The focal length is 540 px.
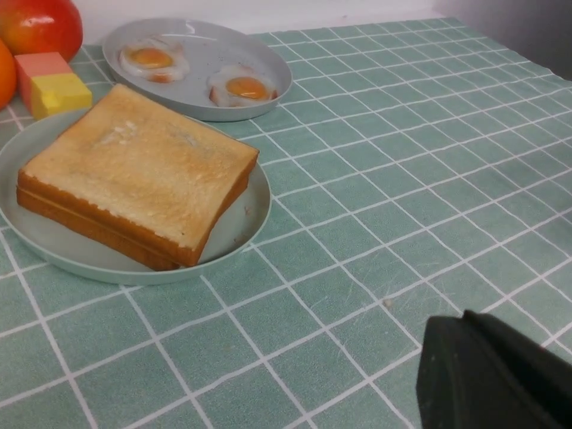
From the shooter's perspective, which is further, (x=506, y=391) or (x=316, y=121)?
(x=316, y=121)

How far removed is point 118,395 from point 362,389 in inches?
5.36

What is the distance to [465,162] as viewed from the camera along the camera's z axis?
0.561 m

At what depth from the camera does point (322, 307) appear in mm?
353

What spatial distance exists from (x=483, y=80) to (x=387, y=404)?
58.2cm

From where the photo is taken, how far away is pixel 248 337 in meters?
0.318

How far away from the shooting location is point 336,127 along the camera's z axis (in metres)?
0.553

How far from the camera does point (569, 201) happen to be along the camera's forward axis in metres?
0.550

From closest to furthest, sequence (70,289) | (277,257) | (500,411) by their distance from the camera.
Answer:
1. (500,411)
2. (70,289)
3. (277,257)

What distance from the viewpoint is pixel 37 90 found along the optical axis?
1.330 ft

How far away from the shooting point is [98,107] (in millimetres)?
358

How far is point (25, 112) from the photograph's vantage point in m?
0.433

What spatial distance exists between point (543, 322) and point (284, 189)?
0.214 m

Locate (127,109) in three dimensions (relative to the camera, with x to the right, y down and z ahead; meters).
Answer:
(-0.109, -0.072, 0.365)

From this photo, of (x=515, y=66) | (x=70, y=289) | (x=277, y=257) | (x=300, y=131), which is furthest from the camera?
(x=515, y=66)

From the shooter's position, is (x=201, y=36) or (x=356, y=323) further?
(x=201, y=36)

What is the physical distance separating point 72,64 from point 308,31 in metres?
0.359

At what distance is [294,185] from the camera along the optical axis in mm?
454

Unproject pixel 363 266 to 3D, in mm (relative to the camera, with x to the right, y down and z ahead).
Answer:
(57, 38, 396)

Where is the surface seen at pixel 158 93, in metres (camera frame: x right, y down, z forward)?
(-0.117, -0.111, 0.492)

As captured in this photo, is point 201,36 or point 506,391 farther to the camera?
point 201,36

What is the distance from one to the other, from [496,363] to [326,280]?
0.277 metres

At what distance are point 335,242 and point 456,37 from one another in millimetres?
628
